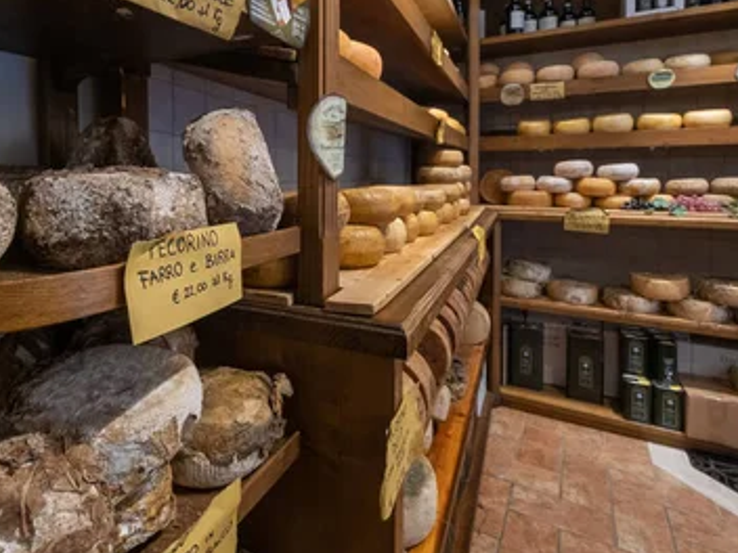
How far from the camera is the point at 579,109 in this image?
2928 mm

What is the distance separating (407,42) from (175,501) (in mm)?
1323

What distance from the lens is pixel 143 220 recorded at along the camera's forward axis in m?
0.41

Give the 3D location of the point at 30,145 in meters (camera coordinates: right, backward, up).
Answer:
(-0.56, -0.73, 0.22)

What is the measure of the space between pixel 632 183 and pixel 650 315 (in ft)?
2.07

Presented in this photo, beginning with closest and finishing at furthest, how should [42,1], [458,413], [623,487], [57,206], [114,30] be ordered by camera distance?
[57,206] → [42,1] → [114,30] → [458,413] → [623,487]

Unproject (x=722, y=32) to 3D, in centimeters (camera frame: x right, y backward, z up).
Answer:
(170, -268, 122)

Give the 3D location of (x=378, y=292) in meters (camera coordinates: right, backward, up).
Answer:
(0.01, -0.77, -0.02)

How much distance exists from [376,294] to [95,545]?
469 mm

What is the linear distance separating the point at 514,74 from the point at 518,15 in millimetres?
359

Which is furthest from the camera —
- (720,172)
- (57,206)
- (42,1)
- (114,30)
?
(720,172)

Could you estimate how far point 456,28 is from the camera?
2291mm

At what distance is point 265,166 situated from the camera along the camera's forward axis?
0.61 m

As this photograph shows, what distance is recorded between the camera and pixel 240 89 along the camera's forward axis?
3.93 ft

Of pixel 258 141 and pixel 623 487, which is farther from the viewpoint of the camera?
pixel 623 487

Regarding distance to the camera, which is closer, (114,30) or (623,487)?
(114,30)

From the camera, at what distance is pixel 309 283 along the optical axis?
72 cm

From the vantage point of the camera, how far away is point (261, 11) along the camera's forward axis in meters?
0.55

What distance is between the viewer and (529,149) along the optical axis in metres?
2.75

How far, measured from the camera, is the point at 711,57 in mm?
2576

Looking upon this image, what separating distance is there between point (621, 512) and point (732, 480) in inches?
24.6

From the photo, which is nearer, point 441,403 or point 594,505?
point 441,403

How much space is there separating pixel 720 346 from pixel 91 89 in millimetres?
3048
